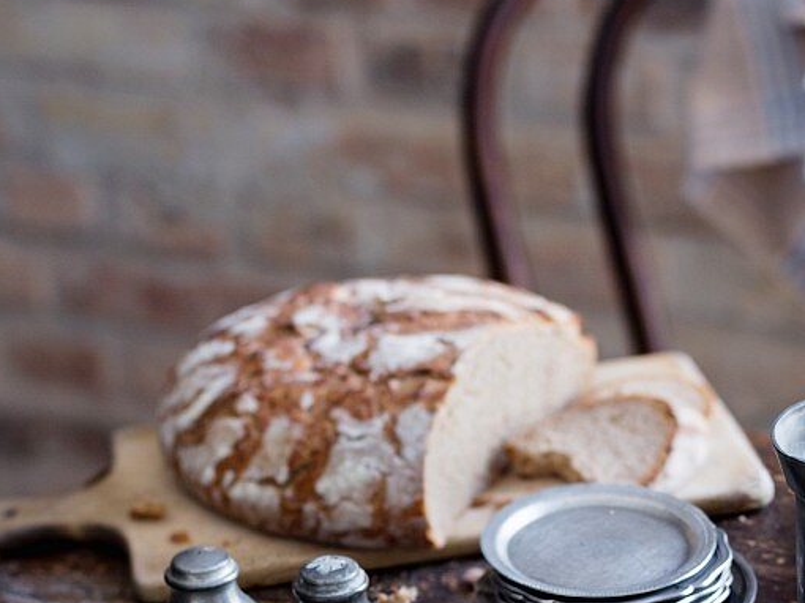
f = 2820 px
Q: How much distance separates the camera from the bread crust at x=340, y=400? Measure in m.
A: 1.52
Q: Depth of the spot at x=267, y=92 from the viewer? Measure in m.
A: 2.36
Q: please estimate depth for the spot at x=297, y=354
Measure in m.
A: 1.56
